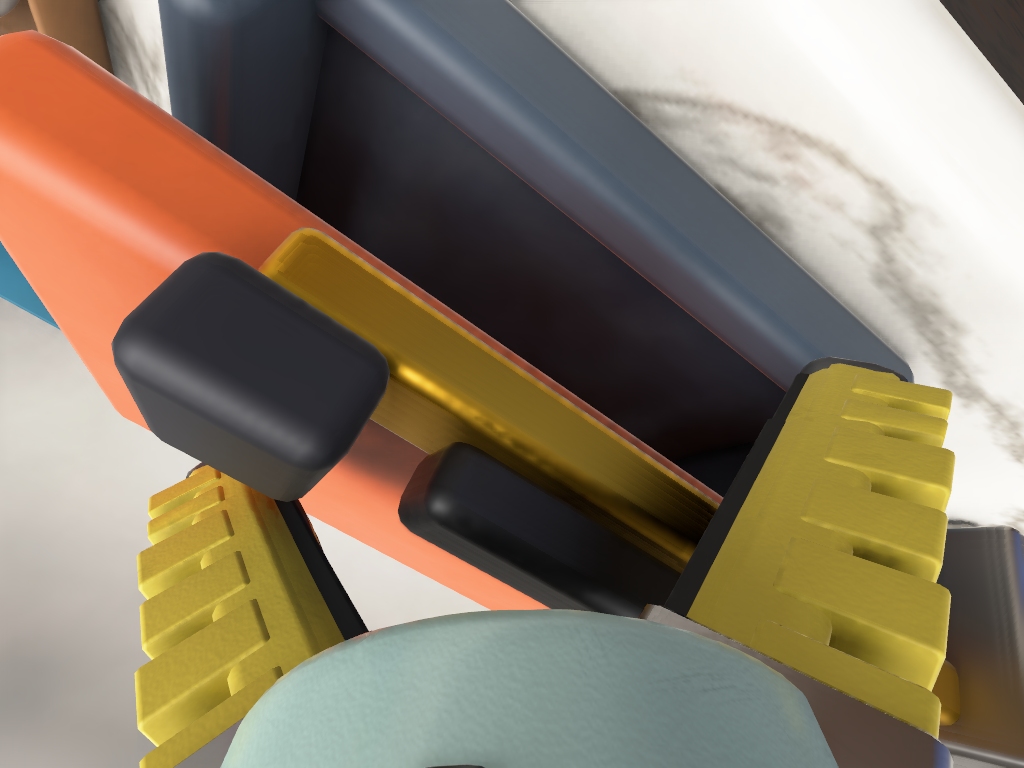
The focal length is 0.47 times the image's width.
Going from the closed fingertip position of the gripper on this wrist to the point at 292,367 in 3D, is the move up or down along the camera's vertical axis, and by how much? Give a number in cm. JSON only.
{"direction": "up", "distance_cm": 1.9}

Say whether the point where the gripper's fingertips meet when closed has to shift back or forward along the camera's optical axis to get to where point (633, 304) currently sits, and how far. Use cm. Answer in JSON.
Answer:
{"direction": "forward", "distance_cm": 7.4}

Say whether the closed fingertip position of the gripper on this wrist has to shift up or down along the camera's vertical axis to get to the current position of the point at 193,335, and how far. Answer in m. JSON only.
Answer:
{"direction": "up", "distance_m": 0.022}

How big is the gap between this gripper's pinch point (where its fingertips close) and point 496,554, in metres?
0.033

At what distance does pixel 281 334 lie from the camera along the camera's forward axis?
0.063 metres

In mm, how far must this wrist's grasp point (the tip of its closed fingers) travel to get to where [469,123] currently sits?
97

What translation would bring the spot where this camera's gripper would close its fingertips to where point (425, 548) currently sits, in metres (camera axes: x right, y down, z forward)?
(-0.038, 0.048, 0.081)

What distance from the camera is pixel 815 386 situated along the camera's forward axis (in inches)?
3.66

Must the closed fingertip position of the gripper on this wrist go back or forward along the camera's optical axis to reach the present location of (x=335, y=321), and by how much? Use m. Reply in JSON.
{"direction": "back", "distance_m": 0.048}

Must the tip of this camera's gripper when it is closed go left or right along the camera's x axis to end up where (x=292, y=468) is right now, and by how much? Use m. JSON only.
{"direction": "left", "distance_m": 0.031}

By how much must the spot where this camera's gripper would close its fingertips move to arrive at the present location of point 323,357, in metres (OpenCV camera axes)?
(-0.028, -0.020, -0.053)

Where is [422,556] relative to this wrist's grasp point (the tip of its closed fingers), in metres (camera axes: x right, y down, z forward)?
(-0.042, 0.057, 0.099)

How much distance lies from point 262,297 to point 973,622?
169mm

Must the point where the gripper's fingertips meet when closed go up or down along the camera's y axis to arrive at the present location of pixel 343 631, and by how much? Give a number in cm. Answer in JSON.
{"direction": "down", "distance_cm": 1.7}

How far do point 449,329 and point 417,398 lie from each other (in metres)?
0.012

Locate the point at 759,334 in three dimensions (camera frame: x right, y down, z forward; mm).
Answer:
(82, -16, 167)

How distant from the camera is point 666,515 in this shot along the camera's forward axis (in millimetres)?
92

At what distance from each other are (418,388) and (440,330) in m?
0.010

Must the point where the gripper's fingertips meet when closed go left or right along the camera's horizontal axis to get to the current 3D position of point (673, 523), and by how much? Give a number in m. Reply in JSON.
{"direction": "right", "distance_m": 0.026}

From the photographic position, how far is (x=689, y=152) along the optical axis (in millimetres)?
170
